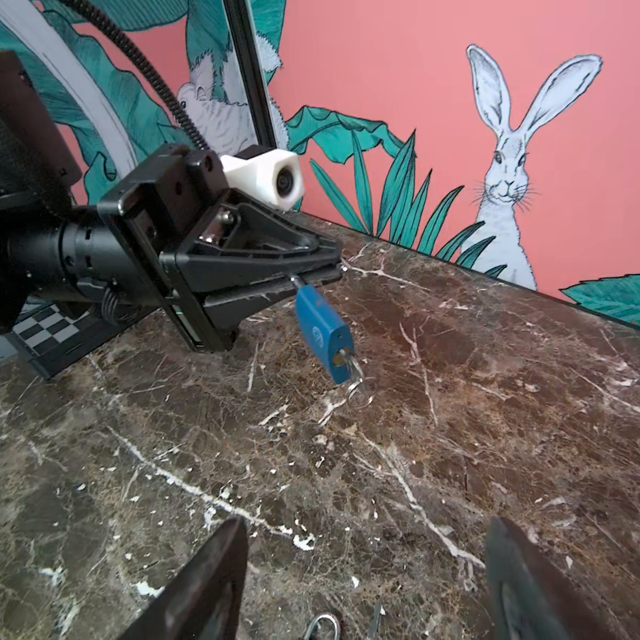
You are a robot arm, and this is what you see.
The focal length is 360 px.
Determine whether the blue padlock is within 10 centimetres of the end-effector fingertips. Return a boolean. true
